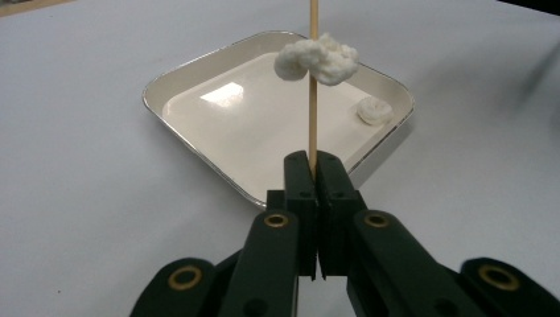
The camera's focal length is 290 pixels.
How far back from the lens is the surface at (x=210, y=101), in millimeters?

roughly 217 millimeters

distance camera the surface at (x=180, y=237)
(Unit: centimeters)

roughly 14.6 centimeters

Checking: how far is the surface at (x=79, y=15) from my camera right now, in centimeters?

roughly 30.7 centimeters

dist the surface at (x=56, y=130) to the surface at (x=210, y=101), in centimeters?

roughly 10.5 centimeters

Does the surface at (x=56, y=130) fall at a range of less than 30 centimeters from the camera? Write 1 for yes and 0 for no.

1

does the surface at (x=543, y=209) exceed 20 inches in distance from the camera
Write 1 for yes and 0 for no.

0

